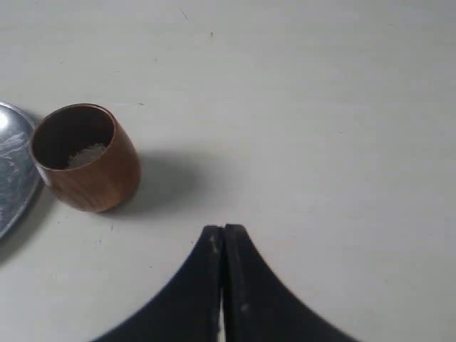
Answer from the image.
The real width of the reddish-brown wooden cup at <97, 185> is roughly 7 cm.
